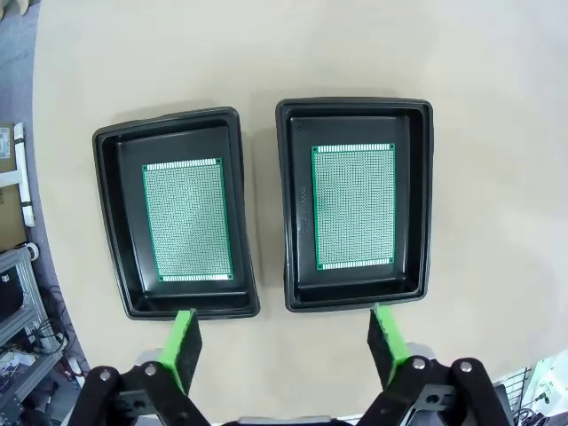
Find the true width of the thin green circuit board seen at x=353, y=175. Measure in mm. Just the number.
79

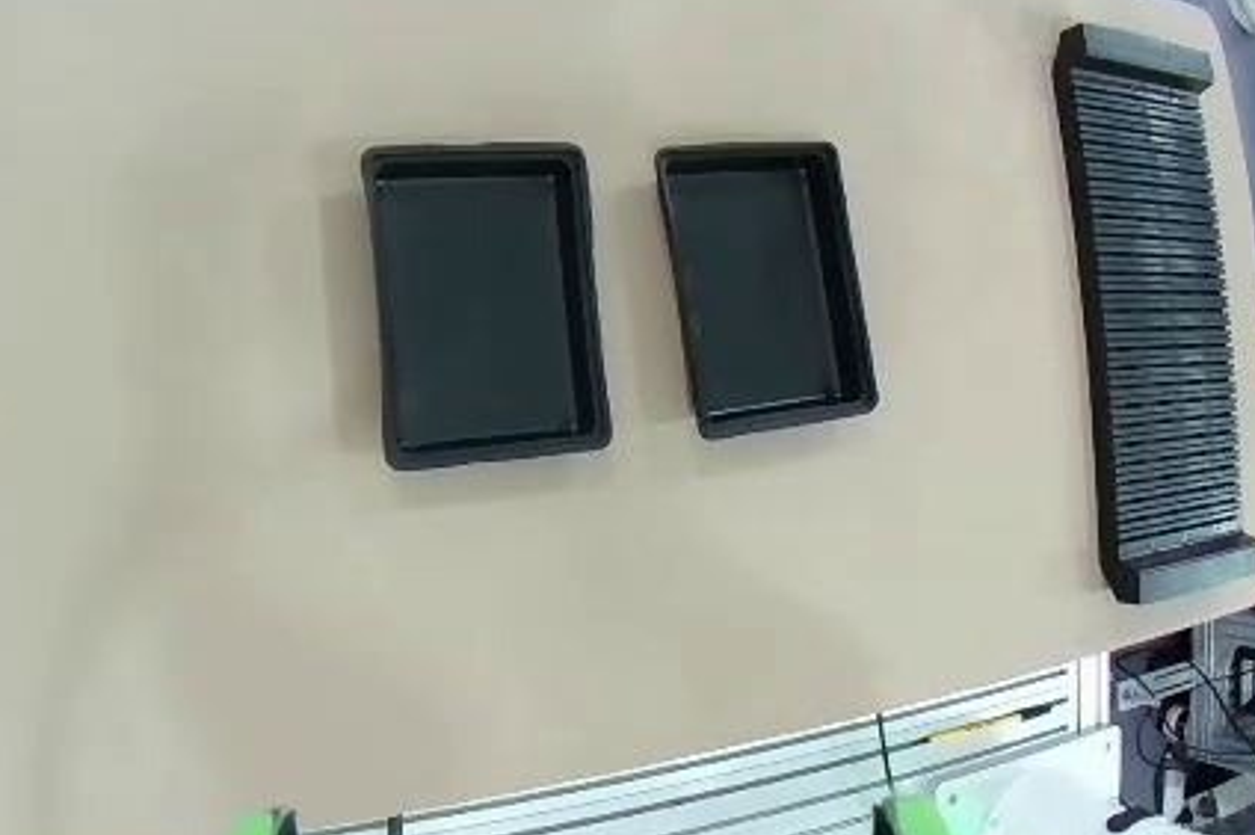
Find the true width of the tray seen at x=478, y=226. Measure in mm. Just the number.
131

